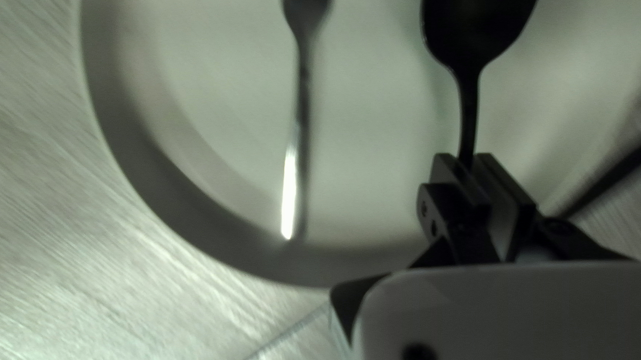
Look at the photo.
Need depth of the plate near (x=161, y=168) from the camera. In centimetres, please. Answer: 18.1
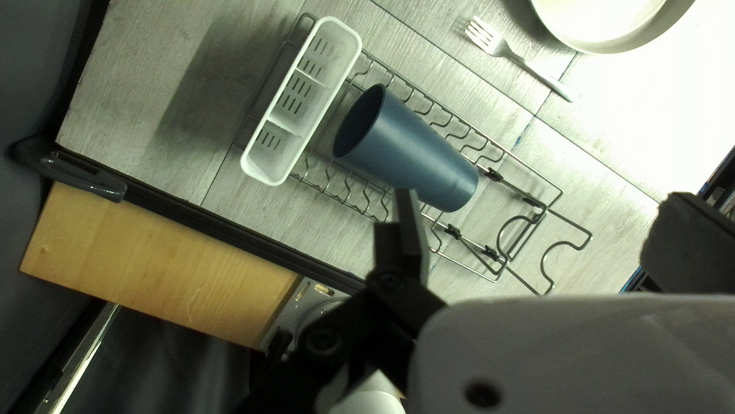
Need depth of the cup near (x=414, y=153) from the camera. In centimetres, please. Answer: 40.8
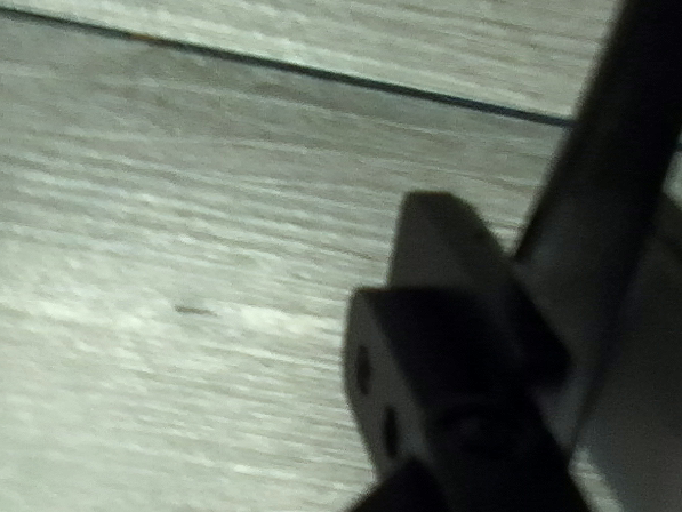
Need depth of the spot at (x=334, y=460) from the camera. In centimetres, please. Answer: 33.2
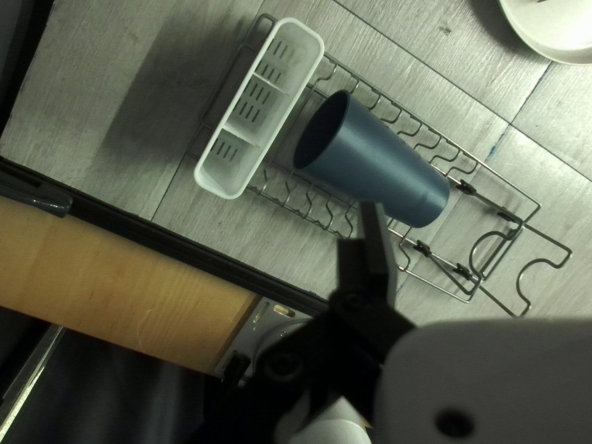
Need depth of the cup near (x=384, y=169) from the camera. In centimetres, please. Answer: 40.2
